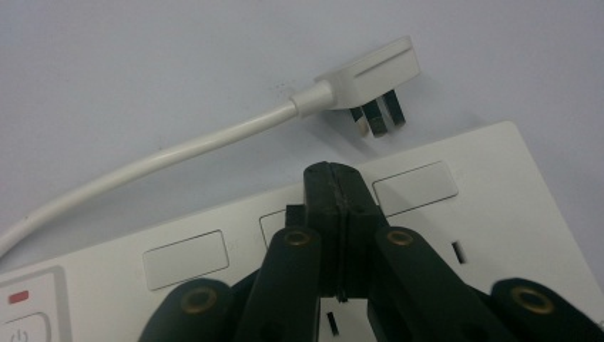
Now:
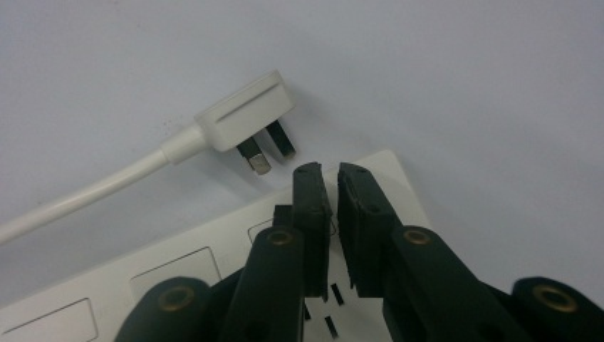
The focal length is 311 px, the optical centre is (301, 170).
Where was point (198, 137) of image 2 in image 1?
[328, 93]
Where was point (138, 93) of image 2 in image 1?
[254, 57]
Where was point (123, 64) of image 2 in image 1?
[240, 30]
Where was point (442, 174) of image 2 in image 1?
[548, 157]
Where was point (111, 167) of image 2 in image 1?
[227, 121]
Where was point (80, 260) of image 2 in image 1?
[195, 202]
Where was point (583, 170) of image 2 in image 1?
out of view
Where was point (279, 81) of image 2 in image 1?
[411, 47]
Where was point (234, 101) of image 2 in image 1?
[372, 60]
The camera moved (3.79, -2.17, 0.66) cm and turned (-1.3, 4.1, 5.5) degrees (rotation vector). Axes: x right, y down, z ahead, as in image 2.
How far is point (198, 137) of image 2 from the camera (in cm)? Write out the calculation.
Match in image 1: (328, 93)
Lens distortion: small
Corrected for the turn = (328, 93) rotated by (1.3, -4.1, -5.5) degrees = (298, 85)
Shift in x = 298 − 198 = 100 px
Pixels from centre = 298 − 301 = -3 px
Depth = (focal length × move right − pixels from centre × move ahead) ÷ shift = (311 × 3.79 − (-3) × 0.66) ÷ 100 = (1178.69 − (-1.98)) ÷ 100 = 1180.67 ÷ 100 = 11.8 cm
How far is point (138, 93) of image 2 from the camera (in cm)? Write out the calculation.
Match in image 1: (254, 57)
Lens distortion: small
Corrected for the turn = (254, 57) rotated by (1.3, -4.1, -5.5) degrees = (219, 53)
Shift in x = 219 − 138 = 81 px
Pixels from centre = 219 − 301 = -82 px
Depth = (focal length × move right − pixels from centre × move ahead) ÷ shift = (311 × 3.79 − (-82) × 0.66) ÷ 81 = (1178.69 − (-54.12)) ÷ 81 = 1232.81 ÷ 81 = 15.2 cm
